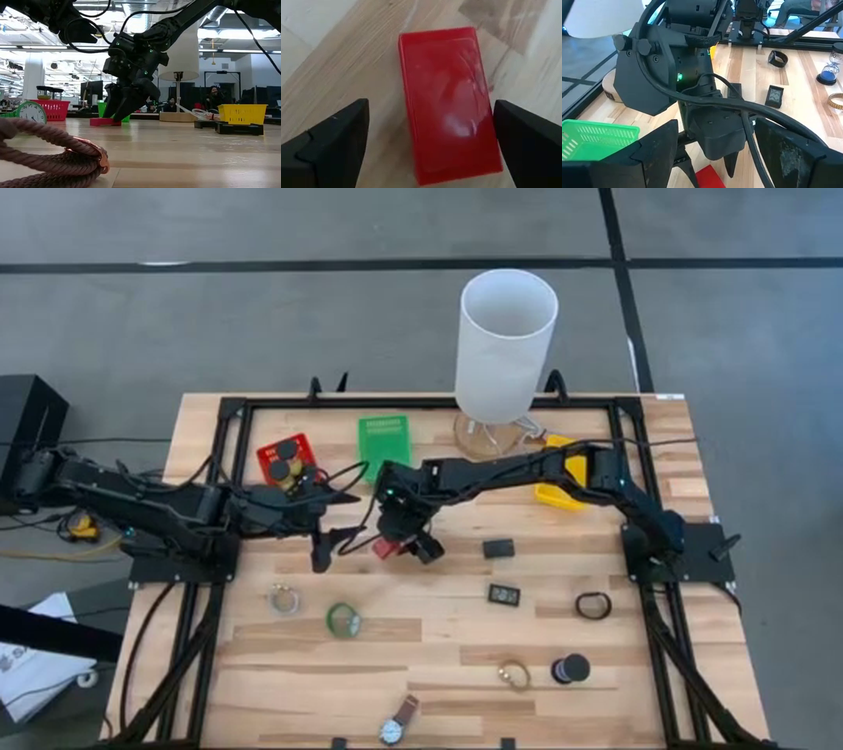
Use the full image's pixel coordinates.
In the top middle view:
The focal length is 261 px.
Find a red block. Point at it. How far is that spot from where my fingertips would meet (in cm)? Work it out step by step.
Where the fingertips would meet: at (433, 110), depth ~ 10.9 cm
Red block: at (449, 105), depth ~ 10.8 cm
Ahead = object depth - fingertip depth = 10.8 - 10.9 = -0.1 cm
Right of the fingertips ~ 0.7 cm
Down from the fingertips ~ -0.2 cm
Total distance = sqrt(ahead**2 + right**2 + down**2) = sqrt((-0.1)**2 + 0.7**2 + (-0.2)**2) = 0.7 cm
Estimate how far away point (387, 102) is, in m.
0.121
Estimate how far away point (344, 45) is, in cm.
12.6
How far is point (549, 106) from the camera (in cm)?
12.4
